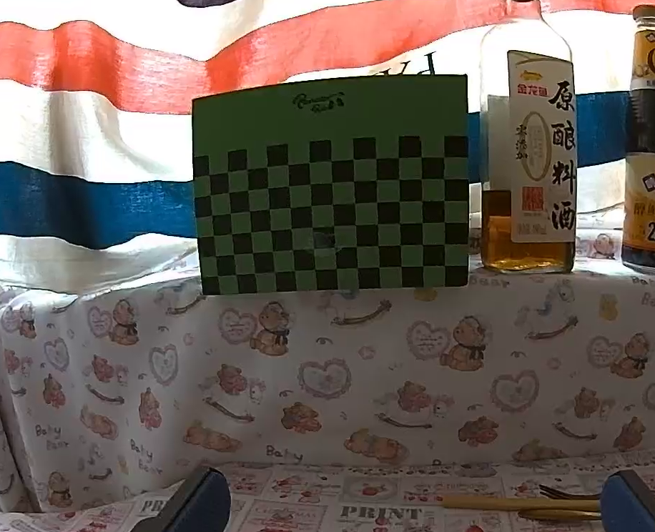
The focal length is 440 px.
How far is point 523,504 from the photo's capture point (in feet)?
0.76

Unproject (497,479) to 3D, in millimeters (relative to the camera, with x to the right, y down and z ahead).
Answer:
(121, 154, 274)

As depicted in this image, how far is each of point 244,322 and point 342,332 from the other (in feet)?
0.23

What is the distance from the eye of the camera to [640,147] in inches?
11.28

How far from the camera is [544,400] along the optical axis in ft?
0.91

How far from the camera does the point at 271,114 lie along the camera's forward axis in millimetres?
261

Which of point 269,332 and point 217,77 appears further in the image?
point 217,77

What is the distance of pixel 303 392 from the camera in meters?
0.30

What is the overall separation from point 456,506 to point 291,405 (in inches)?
5.37

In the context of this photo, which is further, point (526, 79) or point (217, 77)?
point (217, 77)

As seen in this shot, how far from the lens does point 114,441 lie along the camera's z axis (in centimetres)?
34.8

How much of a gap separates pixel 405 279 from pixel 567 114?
171mm

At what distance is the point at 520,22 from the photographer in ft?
0.89

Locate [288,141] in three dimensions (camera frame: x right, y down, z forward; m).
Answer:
(-0.026, -0.076, 0.262)

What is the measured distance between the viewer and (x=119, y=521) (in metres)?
0.29

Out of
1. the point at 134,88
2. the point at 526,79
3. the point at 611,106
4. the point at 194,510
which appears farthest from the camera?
the point at 134,88

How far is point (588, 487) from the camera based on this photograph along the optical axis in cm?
24.2

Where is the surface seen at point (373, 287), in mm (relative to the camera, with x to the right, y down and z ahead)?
(28, 13, 270)

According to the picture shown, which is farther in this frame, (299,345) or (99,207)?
(99,207)

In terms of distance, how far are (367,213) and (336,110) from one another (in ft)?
0.22

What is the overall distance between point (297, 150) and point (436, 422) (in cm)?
20.6

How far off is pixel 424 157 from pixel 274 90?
0.10 m

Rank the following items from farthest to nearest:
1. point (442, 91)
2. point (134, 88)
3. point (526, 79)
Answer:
point (134, 88) > point (526, 79) > point (442, 91)
